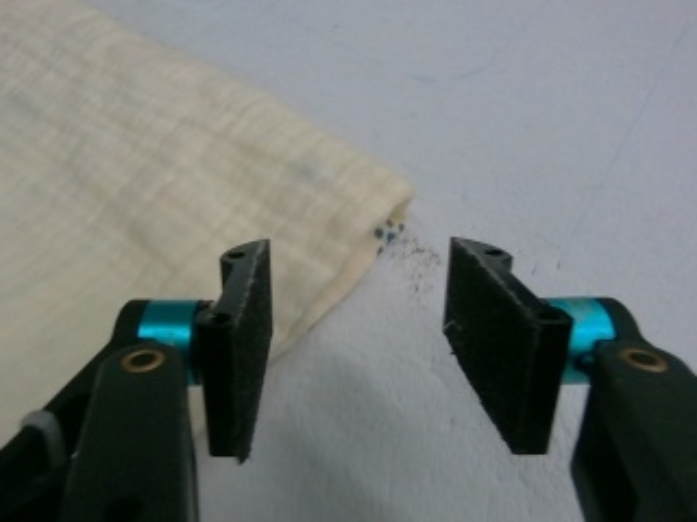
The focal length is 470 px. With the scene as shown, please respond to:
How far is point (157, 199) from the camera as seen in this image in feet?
0.541

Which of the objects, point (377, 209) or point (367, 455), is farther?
point (377, 209)

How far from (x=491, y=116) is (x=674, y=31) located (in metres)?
0.148

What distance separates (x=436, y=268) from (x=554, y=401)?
0.090 metres

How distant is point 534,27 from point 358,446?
24.5cm

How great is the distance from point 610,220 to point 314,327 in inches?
4.85

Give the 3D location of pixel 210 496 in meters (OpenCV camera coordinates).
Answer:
(-0.034, 0.059, 0.115)

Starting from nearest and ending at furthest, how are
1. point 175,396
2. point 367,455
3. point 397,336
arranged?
point 175,396 < point 367,455 < point 397,336

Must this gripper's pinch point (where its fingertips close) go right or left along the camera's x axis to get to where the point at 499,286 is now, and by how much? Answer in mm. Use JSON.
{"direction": "right", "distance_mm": 26}

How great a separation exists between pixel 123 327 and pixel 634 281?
16.7cm

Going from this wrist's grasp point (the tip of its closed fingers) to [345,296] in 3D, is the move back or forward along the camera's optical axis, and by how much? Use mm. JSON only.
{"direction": "forward", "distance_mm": 40}

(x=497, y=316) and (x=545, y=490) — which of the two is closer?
(x=497, y=316)

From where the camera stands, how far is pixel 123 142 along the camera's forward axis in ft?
0.588

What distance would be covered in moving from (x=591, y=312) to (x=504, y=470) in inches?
2.62

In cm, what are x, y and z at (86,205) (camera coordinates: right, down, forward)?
(-9.3, -2.0, 16.0)

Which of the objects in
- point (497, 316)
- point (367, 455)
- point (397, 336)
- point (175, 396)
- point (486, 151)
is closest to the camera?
point (175, 396)

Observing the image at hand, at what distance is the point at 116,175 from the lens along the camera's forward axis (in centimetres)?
16.9

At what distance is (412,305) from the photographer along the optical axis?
0.505 ft

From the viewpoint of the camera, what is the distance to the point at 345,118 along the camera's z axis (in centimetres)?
20.3

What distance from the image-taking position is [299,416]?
0.129 metres

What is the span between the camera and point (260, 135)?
17.5cm

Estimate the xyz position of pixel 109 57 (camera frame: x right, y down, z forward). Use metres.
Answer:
(-0.110, -0.094, 0.209)

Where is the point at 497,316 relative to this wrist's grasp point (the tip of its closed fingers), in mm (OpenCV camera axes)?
(26, 1, -29)

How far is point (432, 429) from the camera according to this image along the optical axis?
0.132 metres

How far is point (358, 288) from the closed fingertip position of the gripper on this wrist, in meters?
0.043

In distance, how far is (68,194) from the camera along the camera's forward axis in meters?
0.161

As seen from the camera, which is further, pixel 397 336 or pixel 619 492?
pixel 397 336
